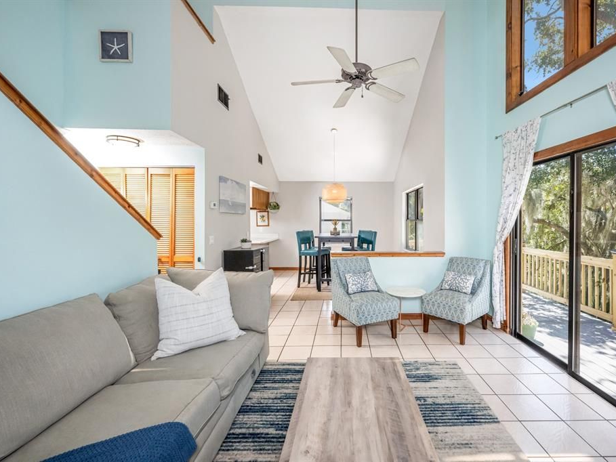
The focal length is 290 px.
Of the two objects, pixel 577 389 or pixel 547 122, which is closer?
pixel 577 389

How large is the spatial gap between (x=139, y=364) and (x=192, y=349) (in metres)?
0.30

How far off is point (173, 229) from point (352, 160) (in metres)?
4.58

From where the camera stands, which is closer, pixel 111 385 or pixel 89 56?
pixel 111 385

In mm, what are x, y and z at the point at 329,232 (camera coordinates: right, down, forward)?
(598, 25, 8143)

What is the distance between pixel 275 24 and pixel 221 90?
120 cm

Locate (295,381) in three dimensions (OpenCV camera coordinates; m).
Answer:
(-0.11, 1.25, 2.39)

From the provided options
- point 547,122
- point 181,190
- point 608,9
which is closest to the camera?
point 608,9

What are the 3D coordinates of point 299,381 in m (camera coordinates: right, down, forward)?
(-0.07, 1.26, 2.41)

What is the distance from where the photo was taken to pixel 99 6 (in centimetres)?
275

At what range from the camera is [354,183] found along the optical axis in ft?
26.1

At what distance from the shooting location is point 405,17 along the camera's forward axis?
3823 millimetres

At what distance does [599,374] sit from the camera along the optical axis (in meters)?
2.27

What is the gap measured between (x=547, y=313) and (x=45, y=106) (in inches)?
206

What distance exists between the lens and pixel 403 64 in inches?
106

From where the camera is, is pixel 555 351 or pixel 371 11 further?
pixel 371 11

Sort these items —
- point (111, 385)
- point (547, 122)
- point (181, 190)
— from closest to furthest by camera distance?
point (111, 385)
point (547, 122)
point (181, 190)

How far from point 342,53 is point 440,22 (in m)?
2.15

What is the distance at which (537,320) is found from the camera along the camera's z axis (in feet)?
10.0

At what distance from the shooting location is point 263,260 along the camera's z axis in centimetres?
461

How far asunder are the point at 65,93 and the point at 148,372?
2.78m

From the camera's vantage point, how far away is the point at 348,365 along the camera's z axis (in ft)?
6.23

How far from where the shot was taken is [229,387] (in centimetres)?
168
